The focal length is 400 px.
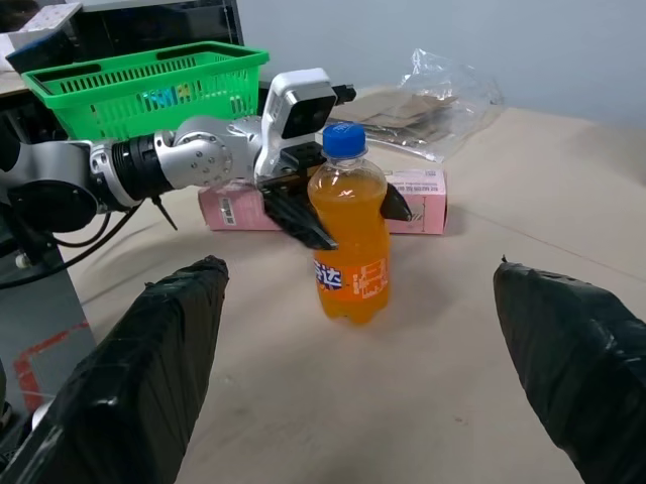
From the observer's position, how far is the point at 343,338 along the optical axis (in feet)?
1.027

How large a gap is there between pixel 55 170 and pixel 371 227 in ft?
0.897

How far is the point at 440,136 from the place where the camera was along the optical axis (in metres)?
0.595

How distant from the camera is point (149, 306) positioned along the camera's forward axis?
0.072 metres

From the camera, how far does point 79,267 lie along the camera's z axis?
1.409 feet

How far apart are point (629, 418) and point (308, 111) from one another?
0.279m

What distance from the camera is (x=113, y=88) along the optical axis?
2.061 ft

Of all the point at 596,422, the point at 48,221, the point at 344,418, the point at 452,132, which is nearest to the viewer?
the point at 596,422

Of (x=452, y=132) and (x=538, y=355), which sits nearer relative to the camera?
(x=538, y=355)

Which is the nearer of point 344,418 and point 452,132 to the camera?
point 344,418

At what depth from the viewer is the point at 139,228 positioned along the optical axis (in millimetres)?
488

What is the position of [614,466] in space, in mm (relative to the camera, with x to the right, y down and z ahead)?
(46, 35, 62)

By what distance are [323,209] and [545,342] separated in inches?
8.39

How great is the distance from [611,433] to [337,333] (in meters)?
0.262

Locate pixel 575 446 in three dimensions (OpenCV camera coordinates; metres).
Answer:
(0.045, 0.036, 0.069)

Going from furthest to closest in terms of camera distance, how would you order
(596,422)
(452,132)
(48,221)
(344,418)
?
(452,132), (48,221), (344,418), (596,422)

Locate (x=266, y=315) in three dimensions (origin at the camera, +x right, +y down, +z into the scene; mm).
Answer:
(-44, 63, 343)

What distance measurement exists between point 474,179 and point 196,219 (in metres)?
0.352

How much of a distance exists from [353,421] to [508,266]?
0.191m

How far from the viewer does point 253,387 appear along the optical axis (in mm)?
283

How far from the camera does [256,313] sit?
34.7 cm

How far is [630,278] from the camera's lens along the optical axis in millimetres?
331

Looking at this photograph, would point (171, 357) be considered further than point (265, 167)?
No
